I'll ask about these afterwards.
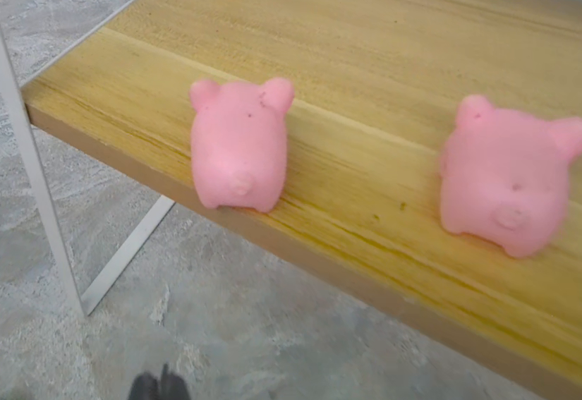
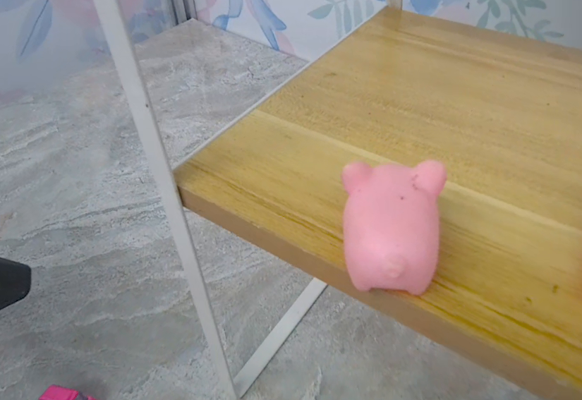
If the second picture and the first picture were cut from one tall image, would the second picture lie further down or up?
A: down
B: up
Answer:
B
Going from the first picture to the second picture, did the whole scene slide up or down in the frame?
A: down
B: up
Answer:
A
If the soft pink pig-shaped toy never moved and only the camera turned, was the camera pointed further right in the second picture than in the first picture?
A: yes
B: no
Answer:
B
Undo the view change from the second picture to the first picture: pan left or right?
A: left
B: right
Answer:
A
